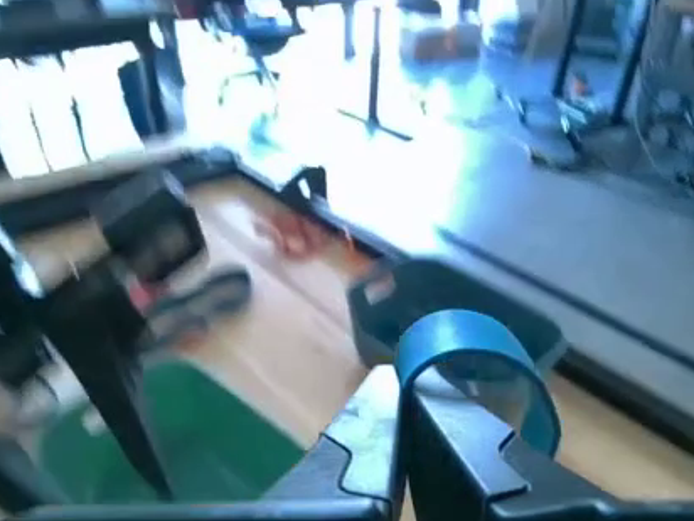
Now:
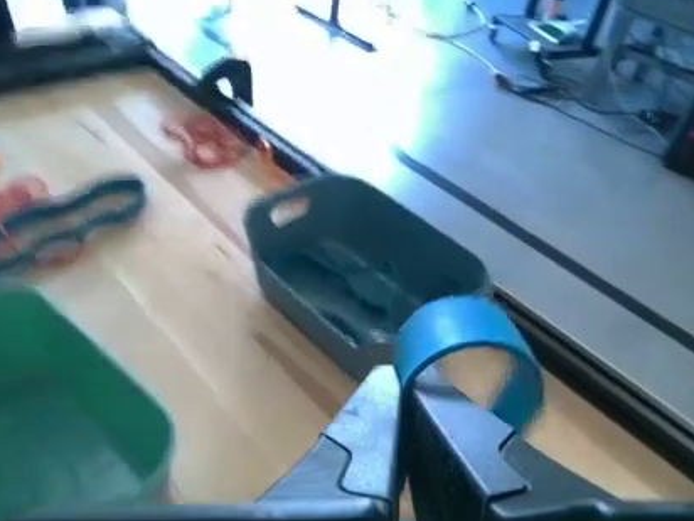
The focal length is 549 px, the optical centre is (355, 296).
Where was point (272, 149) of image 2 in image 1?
[352, 238]
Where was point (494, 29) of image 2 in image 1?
[523, 112]
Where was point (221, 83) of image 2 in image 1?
[301, 186]
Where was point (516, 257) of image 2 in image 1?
[569, 324]
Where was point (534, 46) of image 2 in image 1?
[565, 125]
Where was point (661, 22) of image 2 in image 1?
[686, 92]
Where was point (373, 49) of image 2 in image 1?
[410, 140]
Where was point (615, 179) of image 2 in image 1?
[661, 242]
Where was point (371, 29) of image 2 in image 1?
[408, 124]
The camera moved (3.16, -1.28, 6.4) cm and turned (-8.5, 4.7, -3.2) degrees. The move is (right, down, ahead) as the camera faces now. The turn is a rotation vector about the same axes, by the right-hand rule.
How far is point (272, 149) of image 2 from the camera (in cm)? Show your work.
Same point in image 1: (352, 238)
Lens distortion: small
Without the rotation = (352, 238) rotated by (8.5, -4.7, 3.2) degrees = (312, 152)
Disparity in x = 312 − 272 = 40 px
Pixels from centre = 312 − 355 = -43 px
Depth = (focal length × move right − pixels from centre × move ahead) ÷ disparity = (549 × 3.16 − (-43) × 6.4) ÷ 40 = (1734.84 − (-275.2)) ÷ 40 = 2010.04 ÷ 40 = 50.3 cm
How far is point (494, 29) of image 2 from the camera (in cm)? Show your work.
Same point in image 1: (523, 112)
Lens distortion: small
Without the rotation = (523, 112) rotated by (8.5, -4.7, 3.2) degrees = (496, 31)
Disparity in x = 496 − 494 = 2 px, too small to triangulate
Estimated depth ≈ 346.6 cm
